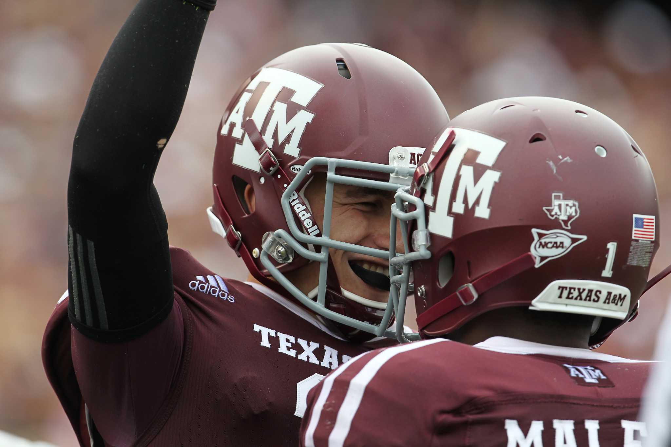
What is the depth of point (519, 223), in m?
8.27
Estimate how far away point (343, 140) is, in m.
8.62
